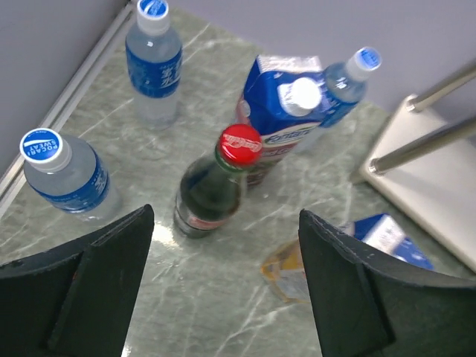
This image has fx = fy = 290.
Which side should the bottle at (x=152, y=41) be moved toward, right or left in this photo, to come in line with the gripper?

right

relative to the red cap at (x=240, y=146), is the bottle at (x=152, y=41) left or right in the picture?

left

Which is it for the red cap at (x=240, y=146) to reach the bottle at (x=152, y=41): farther from the camera, or closer to it?

farther

The red cap at (x=240, y=146) is the goal: which vertical direction on screen gets the bottle at (x=152, y=41) there?

down

